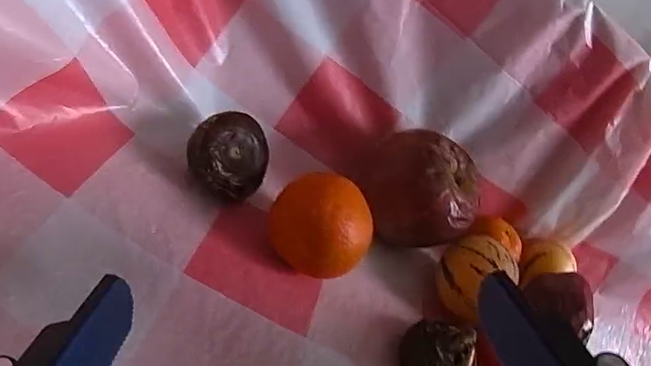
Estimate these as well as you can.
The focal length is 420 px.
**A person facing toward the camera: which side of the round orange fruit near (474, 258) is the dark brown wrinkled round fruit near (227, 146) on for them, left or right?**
right

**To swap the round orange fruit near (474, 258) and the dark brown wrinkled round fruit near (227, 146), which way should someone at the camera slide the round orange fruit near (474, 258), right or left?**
left

